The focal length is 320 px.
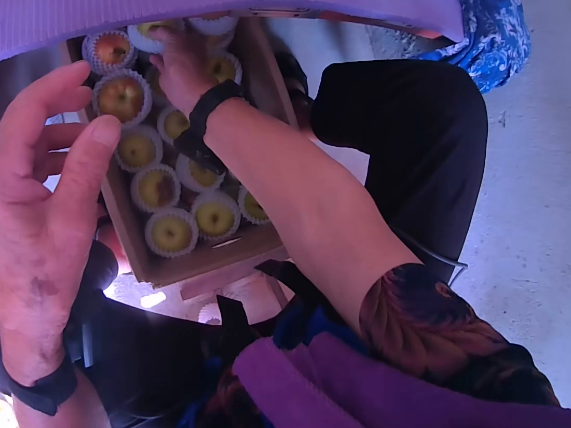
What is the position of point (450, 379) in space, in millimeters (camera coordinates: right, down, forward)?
(93, 81, 133)

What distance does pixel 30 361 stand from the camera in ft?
0.384

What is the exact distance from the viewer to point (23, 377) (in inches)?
4.71

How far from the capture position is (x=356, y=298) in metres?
0.202

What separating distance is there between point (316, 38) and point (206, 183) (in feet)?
1.626

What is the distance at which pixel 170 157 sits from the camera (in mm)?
510

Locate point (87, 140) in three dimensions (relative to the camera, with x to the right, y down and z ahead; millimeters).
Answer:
(-88, -35, 123)

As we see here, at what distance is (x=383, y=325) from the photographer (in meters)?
0.179

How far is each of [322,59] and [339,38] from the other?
10.6 cm

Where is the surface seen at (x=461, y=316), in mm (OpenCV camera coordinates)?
(107, 55, 159)

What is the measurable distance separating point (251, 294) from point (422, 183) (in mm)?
496

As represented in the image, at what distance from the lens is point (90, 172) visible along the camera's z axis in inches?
4.81

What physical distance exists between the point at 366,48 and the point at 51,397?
94.3 centimetres

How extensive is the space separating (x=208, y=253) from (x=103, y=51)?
0.361 m

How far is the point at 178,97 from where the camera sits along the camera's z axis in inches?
13.10

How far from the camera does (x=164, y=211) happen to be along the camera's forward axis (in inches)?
18.71

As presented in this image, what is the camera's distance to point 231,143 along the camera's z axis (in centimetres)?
29.6
